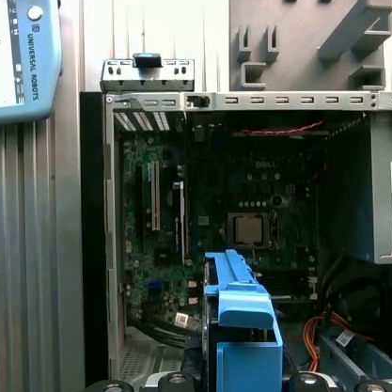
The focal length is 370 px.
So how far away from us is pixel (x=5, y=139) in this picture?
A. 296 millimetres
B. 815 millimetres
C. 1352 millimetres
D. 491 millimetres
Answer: D. 491 millimetres
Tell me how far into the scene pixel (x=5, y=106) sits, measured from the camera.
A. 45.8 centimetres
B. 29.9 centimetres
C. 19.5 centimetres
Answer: A. 45.8 centimetres
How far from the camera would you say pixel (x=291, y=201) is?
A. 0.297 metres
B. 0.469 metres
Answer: B. 0.469 metres
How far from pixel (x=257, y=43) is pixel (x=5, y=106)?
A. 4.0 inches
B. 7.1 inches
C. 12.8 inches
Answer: C. 12.8 inches
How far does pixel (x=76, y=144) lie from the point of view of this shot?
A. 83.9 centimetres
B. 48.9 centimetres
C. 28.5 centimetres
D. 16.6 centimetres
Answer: B. 48.9 centimetres
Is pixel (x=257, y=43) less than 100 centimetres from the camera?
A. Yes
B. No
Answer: A. Yes
